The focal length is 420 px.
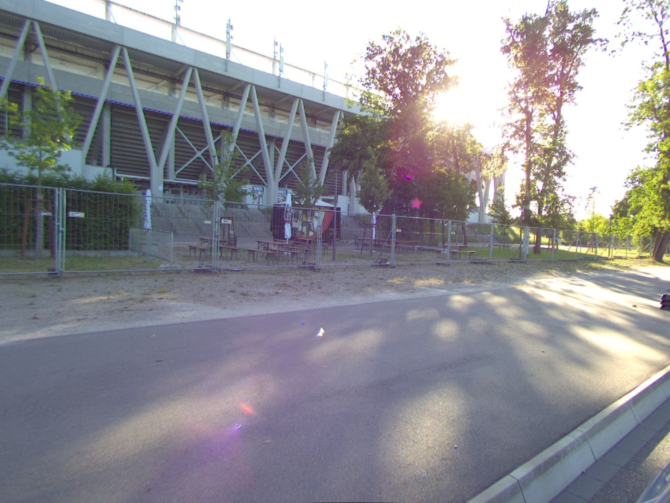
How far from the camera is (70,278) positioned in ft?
31.5

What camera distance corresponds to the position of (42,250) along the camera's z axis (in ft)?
41.7

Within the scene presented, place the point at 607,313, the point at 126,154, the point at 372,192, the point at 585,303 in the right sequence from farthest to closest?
the point at 126,154 > the point at 372,192 > the point at 585,303 > the point at 607,313

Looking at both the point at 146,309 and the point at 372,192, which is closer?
the point at 146,309

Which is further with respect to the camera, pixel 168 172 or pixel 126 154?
pixel 126 154

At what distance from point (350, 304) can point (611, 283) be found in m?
10.8

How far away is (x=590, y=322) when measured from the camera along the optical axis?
6882 mm

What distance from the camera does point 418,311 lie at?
7391 millimetres

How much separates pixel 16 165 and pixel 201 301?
12.0m

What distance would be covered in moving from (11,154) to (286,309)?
13.5 m

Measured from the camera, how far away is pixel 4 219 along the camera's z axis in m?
14.0

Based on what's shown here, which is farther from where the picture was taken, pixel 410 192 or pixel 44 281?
pixel 410 192

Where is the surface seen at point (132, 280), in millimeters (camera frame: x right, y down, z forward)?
(-4610, 639, 9732)

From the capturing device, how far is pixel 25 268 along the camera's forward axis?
11.1m

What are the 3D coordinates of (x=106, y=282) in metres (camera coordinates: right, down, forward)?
(-4.91, 0.64, 9.20)

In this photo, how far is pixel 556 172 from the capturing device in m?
33.3

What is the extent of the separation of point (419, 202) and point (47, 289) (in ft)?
104

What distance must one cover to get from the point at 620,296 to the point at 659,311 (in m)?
2.21

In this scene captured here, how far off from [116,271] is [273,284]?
4327 mm

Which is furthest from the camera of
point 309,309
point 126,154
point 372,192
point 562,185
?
point 126,154

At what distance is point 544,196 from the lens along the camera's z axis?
30437 mm

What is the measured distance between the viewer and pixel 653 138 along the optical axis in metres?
32.5

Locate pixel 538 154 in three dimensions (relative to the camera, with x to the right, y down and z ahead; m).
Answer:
(15.30, -7.04, 30.46)
